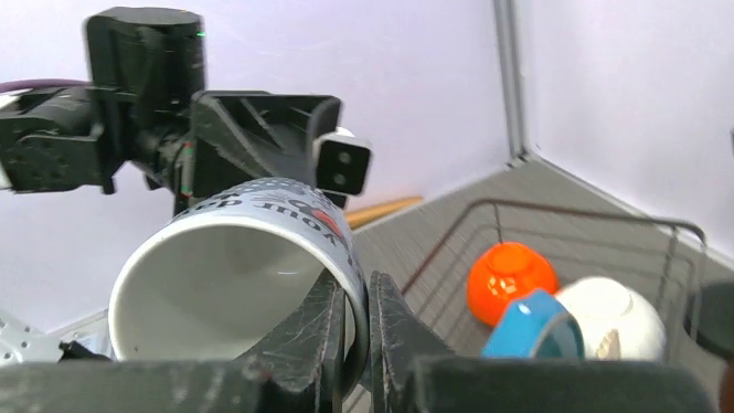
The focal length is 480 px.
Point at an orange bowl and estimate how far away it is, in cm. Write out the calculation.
Pixel: (511, 271)
Endpoints: (466, 301), (544, 258)
Apparent size = sqrt((544 - 466)**2 + (301 - 258)**2) = 89 px
True size ~ 10.2 cm
Depth = focal length * true size / apparent size = 480 * 10.2 / 89 = 55.0 cm
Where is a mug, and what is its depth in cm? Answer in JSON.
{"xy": [219, 276], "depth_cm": 16.2}
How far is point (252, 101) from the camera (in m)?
0.26
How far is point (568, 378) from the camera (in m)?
0.03
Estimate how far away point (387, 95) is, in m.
0.81
